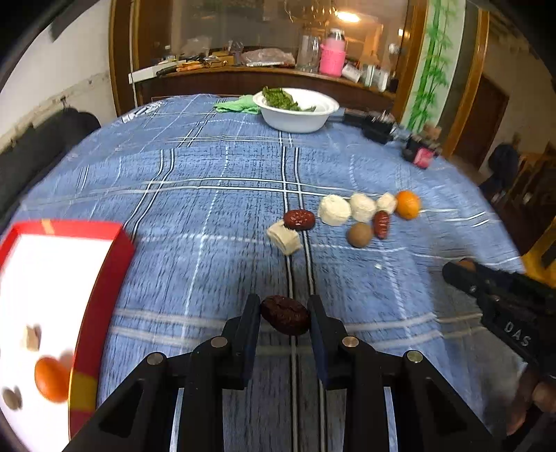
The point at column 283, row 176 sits 23.2cm from the camera.
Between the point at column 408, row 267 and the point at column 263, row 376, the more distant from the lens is the point at column 408, row 267.
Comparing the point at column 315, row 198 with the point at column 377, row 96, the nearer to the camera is the point at column 315, row 198.
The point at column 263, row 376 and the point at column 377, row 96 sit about 79.1cm from each other.
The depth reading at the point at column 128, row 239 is 14.0cm.
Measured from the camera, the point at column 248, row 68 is 53.7cm away.
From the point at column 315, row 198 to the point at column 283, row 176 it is 4.7cm.
